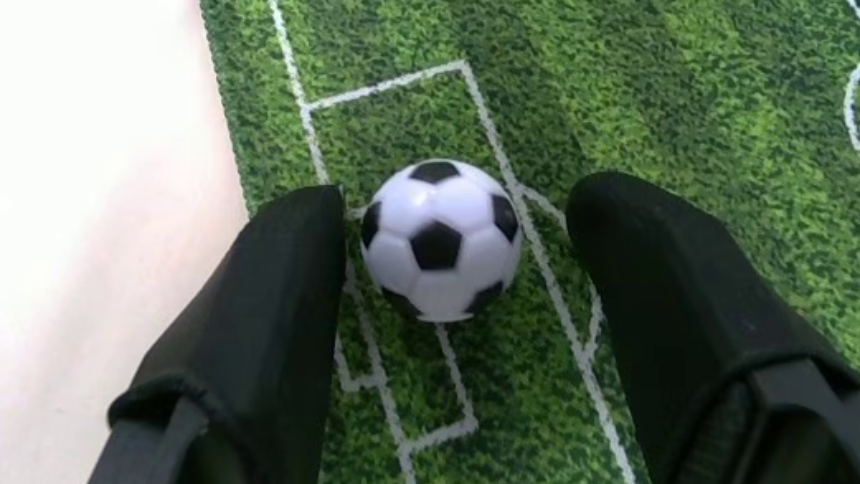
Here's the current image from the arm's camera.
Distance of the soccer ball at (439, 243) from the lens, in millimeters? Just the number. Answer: 88
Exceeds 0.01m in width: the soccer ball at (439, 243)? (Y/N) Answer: Y
